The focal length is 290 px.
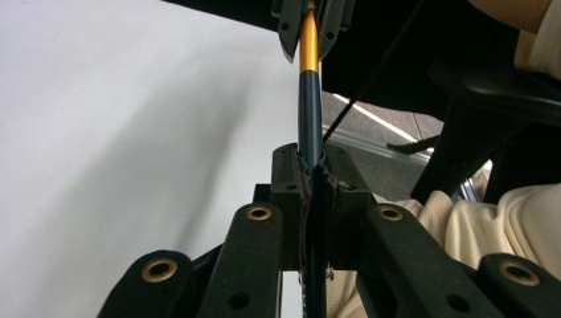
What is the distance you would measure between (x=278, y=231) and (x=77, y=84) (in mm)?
299

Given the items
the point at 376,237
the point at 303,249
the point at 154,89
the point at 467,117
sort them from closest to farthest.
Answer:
1. the point at 376,237
2. the point at 303,249
3. the point at 154,89
4. the point at 467,117

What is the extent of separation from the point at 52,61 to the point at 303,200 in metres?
0.33

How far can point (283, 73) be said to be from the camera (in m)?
0.39

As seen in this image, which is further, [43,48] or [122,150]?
[43,48]

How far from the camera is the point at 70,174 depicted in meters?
0.21

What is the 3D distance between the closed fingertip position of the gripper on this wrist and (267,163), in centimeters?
15.2

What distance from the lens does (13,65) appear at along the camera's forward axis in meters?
0.27

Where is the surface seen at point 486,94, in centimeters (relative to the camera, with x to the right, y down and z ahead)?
(21.5, -6.8, 29.8)

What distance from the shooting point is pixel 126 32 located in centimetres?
36.0

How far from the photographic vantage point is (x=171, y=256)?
58 mm

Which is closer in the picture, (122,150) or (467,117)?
(122,150)

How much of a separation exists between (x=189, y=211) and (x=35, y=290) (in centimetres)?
9.2

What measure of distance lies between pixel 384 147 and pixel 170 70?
4.353 ft

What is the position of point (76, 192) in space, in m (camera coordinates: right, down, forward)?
(-0.141, 0.023, 0.197)

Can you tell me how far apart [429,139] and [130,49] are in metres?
1.41

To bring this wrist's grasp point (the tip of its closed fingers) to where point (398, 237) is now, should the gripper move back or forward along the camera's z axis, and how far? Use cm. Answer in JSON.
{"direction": "back", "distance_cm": 5.1}

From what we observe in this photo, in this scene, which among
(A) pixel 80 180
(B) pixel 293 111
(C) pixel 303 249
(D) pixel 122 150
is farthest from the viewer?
(B) pixel 293 111

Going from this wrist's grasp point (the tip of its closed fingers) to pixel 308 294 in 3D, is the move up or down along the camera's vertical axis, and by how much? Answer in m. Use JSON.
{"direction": "down", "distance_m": 0.033}

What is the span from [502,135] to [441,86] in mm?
128

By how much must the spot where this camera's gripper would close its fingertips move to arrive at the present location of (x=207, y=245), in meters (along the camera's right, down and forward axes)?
(-0.059, 0.051, 0.081)

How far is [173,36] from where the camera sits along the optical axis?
1.262ft

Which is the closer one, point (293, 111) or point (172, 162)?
point (172, 162)

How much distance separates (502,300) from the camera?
5.0 cm

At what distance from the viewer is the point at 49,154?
0.700ft

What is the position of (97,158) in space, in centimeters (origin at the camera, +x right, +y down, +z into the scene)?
(-14.2, -0.1, 22.1)

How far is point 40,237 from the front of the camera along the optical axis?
0.563 feet
